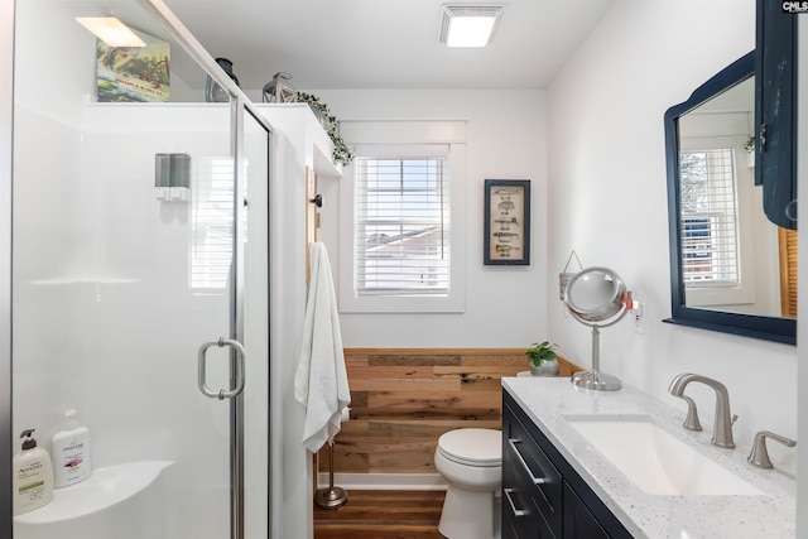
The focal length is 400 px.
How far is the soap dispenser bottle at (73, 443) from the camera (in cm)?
143.8
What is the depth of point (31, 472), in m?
1.279
